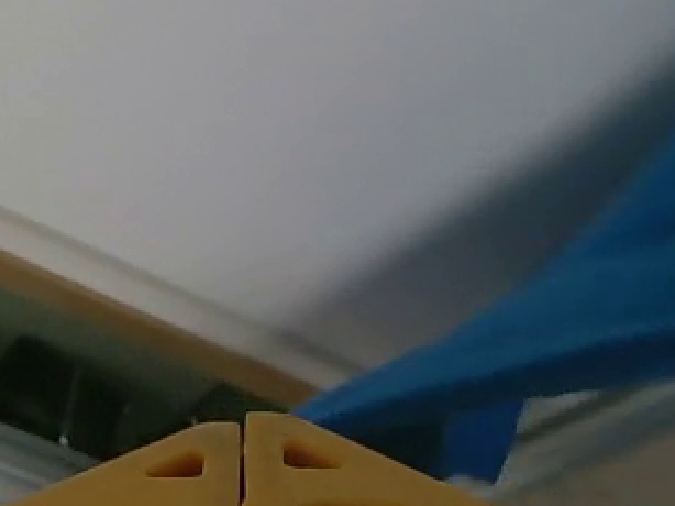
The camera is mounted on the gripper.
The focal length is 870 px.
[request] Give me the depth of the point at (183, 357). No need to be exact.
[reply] Approximately 93 cm.
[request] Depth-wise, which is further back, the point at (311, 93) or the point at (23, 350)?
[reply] Farther: the point at (23, 350)
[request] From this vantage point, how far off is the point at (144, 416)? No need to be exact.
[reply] I'd say 406 cm.
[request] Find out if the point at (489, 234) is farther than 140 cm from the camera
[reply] no
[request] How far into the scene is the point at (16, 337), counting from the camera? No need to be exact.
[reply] Close to 374 cm.
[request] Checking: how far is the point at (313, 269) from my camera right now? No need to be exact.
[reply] Roughly 79 cm.
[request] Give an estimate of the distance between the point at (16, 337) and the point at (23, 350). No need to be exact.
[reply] About 8 cm apart.
